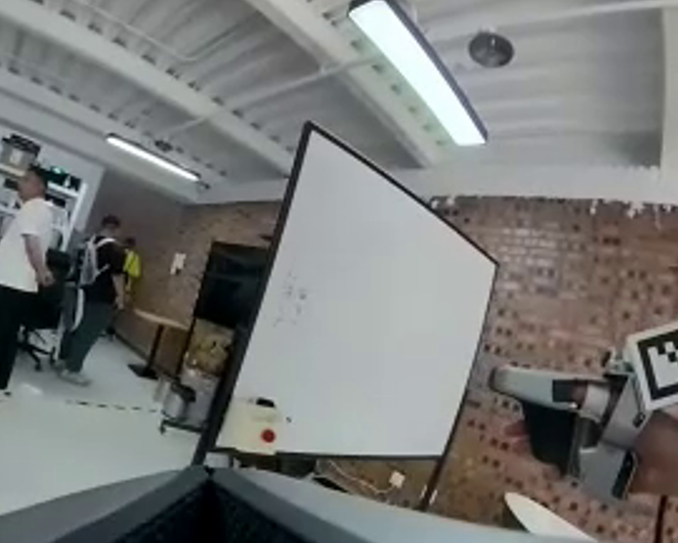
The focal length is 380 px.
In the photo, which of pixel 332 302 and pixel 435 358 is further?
pixel 435 358

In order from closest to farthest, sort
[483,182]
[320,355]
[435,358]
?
1. [320,355]
2. [435,358]
3. [483,182]

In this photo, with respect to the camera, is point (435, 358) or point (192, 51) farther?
point (192, 51)

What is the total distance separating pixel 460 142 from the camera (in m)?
2.260

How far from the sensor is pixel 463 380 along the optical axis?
1661 millimetres

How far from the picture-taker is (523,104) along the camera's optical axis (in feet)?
7.919

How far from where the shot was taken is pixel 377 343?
122.3 cm

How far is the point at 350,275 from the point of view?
110.7cm

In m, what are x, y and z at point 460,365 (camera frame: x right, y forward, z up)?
(0.519, 1.629, -0.384)

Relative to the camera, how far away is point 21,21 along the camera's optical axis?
1.751 metres

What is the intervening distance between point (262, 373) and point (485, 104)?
2415 millimetres

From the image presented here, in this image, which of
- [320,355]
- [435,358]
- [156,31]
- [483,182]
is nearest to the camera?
[320,355]

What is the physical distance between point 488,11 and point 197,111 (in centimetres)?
232.6

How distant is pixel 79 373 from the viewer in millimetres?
2953

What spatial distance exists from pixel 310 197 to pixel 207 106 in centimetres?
263.7

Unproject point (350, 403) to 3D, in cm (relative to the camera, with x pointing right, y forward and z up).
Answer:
(4.7, 116.3, -40.3)

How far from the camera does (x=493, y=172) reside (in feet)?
9.339

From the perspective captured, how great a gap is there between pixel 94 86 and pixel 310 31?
8.262 feet

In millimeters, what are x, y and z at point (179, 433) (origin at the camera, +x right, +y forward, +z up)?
(-1220, 2711, -1335)

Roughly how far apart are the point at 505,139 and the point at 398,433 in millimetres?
2380

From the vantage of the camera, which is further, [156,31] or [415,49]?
[156,31]

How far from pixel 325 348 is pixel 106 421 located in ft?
7.358

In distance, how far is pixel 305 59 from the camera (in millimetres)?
2423
